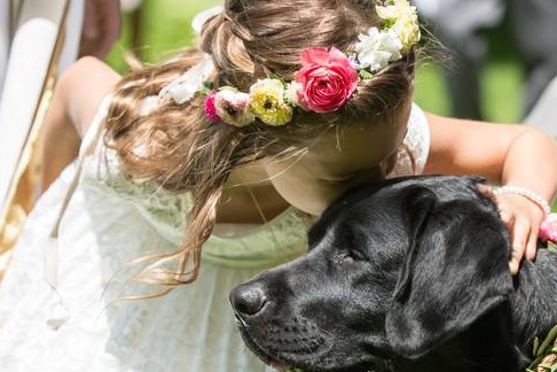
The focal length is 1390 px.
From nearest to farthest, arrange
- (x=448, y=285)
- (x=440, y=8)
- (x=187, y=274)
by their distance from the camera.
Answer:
1. (x=448, y=285)
2. (x=187, y=274)
3. (x=440, y=8)

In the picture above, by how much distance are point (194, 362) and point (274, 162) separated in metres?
0.50

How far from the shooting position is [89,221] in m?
2.99

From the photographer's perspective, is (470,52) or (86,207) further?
(470,52)

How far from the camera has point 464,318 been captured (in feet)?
7.60

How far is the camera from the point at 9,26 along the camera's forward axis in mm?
3288

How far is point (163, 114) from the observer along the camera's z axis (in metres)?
2.73

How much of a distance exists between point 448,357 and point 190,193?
1.97 ft

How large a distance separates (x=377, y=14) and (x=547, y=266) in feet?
1.87

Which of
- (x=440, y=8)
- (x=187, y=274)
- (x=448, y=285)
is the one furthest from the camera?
(x=440, y=8)

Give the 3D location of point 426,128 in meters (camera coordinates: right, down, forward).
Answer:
(0.31, -0.12, 2.86)

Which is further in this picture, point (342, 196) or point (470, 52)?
point (470, 52)

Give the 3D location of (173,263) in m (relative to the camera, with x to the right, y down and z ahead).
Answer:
(-0.21, 0.16, 2.85)

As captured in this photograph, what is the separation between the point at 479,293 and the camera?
2323 mm

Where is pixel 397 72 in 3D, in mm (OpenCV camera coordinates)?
(216, -206, 2536)

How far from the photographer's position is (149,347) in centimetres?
284

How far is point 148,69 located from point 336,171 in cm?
59

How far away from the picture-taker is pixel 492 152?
2905mm

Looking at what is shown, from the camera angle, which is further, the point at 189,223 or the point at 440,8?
the point at 440,8

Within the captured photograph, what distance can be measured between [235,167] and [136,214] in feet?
1.46

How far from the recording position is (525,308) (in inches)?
97.0

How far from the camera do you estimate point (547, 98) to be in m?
3.63

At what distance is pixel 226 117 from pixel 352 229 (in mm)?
303
